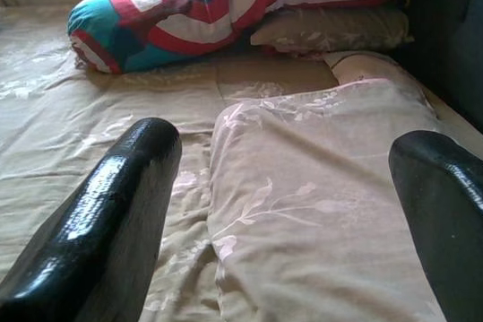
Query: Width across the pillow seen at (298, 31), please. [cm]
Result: 10.3 centimeters.
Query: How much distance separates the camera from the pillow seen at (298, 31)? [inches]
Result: 34.8 inches.
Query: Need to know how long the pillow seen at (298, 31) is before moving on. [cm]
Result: 39.3 centimeters.
